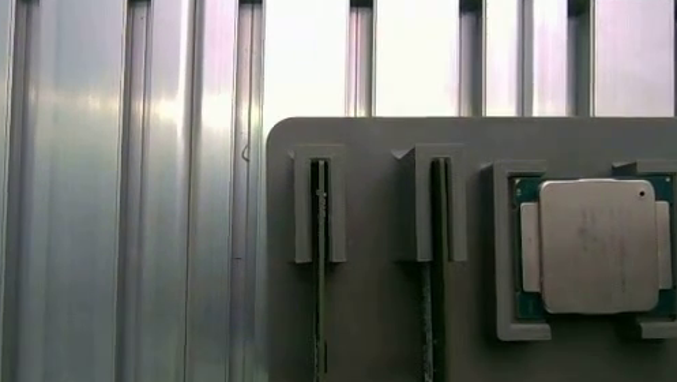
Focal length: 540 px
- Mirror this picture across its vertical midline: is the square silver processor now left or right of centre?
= left
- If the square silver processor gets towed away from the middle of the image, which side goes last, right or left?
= left
